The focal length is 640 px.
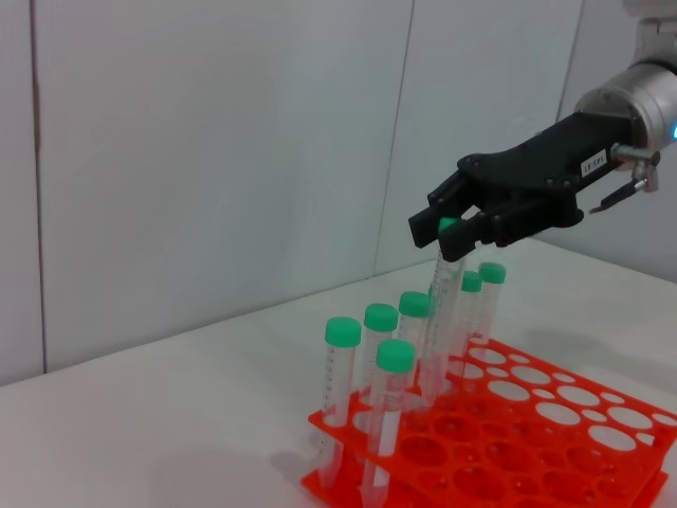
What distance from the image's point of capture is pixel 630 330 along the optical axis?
0.72 m

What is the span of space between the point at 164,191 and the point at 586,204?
0.67 meters

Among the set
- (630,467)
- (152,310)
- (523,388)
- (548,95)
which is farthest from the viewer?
(548,95)

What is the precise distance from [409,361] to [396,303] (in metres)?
0.36

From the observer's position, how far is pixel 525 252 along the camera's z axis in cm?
93.8

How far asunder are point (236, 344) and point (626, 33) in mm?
694

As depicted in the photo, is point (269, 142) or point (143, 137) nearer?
point (143, 137)

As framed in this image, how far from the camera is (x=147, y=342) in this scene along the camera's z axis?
570 mm

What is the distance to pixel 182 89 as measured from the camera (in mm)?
518

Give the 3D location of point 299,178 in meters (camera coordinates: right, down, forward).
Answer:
(-0.031, -0.078, 0.639)

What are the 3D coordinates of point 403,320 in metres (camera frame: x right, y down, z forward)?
(0.048, 0.042, 0.427)

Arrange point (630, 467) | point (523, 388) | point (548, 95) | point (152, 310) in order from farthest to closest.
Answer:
point (548, 95)
point (152, 310)
point (523, 388)
point (630, 467)

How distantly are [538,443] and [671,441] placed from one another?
91 mm

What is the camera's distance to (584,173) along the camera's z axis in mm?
394

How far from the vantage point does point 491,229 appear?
383mm

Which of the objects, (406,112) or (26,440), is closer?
(26,440)

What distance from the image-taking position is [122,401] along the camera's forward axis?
47.9 cm

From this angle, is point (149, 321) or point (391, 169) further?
point (391, 169)

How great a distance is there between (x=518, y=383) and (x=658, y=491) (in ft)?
0.37

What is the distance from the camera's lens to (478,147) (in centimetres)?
84.7

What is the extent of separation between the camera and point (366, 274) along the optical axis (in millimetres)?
763

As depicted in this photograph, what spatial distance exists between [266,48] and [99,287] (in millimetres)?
246

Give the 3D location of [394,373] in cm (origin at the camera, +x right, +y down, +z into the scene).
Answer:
(3.4, 6.3, 35.2)
